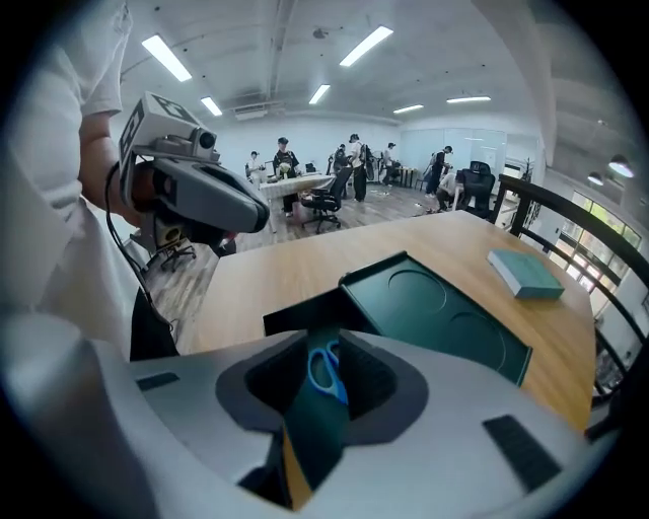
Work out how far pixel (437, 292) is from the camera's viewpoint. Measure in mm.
178 mm

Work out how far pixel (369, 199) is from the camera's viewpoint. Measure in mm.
3777 mm

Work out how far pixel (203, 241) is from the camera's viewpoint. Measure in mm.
144 mm

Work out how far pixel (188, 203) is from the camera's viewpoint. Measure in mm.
89 mm

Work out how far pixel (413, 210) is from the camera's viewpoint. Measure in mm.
2932 mm

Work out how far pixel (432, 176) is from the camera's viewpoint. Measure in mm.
3544 mm

